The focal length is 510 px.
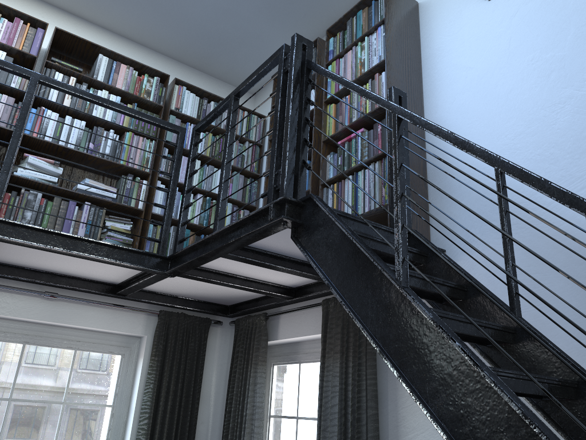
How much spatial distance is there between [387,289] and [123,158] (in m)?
2.59

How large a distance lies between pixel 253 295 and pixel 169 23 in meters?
2.22

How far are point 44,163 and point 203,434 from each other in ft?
7.08

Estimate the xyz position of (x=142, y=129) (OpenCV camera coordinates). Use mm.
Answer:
(-1106, -514, 3732)

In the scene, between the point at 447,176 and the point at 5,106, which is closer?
the point at 447,176

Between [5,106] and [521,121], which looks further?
[5,106]

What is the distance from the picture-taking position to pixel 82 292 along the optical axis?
3414 millimetres

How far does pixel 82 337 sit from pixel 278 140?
2.21 metres

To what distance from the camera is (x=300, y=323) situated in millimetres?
3249

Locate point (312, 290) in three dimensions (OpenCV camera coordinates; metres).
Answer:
(0.12, 0.56, 3.14)

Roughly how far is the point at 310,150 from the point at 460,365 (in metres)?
2.10

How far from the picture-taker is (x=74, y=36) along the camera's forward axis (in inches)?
143

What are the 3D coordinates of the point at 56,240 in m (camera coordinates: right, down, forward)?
(-1.18, 0.21, 2.53)

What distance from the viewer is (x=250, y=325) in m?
3.54

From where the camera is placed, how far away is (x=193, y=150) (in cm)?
306

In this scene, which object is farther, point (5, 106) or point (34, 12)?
point (34, 12)

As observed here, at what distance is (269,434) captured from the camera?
341 centimetres

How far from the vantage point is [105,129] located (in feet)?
12.0

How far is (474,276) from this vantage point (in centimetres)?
227

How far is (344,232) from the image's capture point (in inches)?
67.8

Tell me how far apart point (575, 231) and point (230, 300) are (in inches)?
96.7

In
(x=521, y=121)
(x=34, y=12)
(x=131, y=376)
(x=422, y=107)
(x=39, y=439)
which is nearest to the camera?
(x=521, y=121)

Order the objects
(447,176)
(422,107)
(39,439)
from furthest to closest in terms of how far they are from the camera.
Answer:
(39,439) > (422,107) > (447,176)
